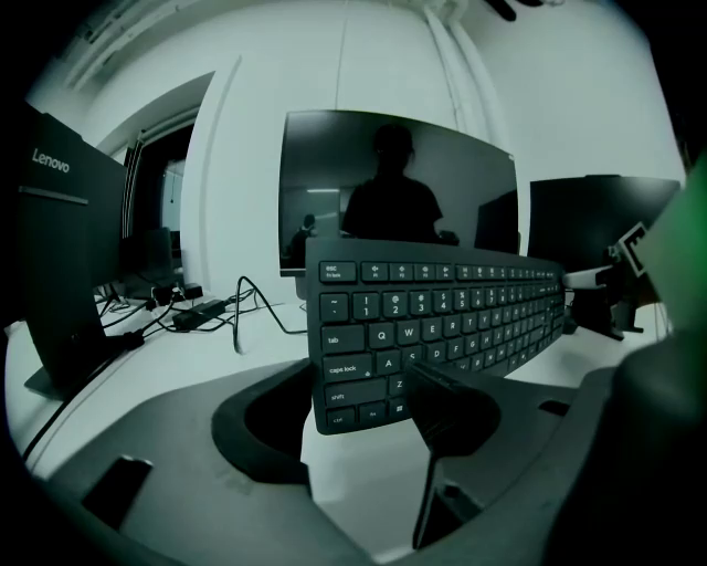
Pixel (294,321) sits 0.351 m from the camera.
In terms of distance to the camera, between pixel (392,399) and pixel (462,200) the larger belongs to pixel (462,200).
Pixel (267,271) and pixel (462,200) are 0.592 m apart.
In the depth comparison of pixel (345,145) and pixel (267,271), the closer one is pixel (345,145).
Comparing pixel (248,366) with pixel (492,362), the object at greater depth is pixel (248,366).
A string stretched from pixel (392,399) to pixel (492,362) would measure 0.091 m.
